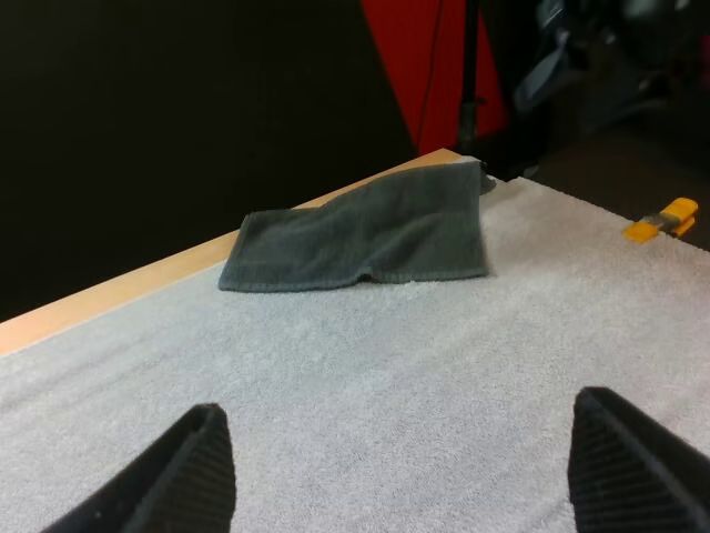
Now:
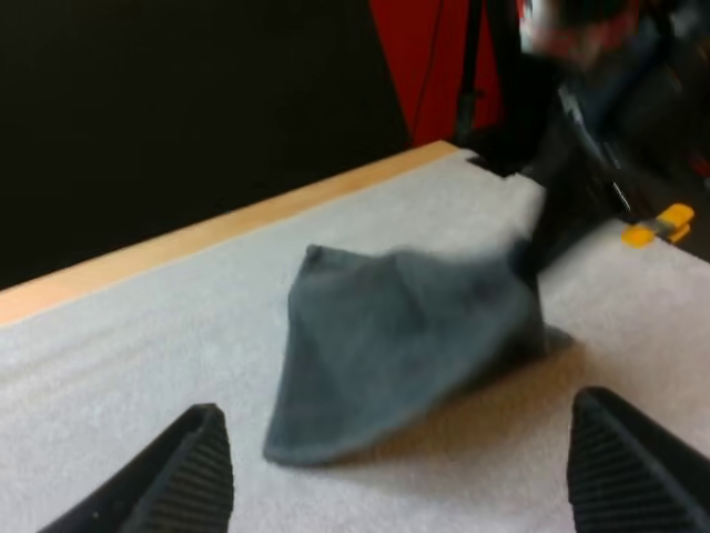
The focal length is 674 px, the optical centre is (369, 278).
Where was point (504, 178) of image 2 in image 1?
[506, 182]
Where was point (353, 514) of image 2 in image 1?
[367, 512]
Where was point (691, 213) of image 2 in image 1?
[695, 206]
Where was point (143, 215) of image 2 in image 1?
[156, 238]
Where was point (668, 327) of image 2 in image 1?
[674, 317]
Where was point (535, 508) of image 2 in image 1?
[546, 498]
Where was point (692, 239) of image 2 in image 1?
[697, 231]
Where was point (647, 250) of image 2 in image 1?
[651, 244]
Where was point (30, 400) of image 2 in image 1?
[50, 416]
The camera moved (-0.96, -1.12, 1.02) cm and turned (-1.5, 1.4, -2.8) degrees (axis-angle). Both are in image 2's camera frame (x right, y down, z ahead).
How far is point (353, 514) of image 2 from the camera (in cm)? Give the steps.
Same point in image 1: (367, 512)
Lens distortion: small
Without the rotation = (367, 512) rotated by (1.5, -1.4, 2.8) degrees = (340, 492)
Disparity in y = 492 - 514 = -22 px
Pixels from centre = 492 - 278 = 214 px
Depth = (focal length * move down - pixels from centre * move ahead) / disparity = (674 * (-1.12) - 214 * 1.02) / (-22) = (-754.88 - 218.28) / (-22) = -973.16 / (-22) = 44.2 cm
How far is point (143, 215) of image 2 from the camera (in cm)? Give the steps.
Same point in image 1: (156, 238)
Lens distortion: small
Without the rotation = (156, 238) rotated by (1.5, -1.4, 2.8) degrees = (140, 209)
Disparity in y = 209 - 215 = -6 px, too small to triangulate
Depth by eye ≈ 105.1 cm
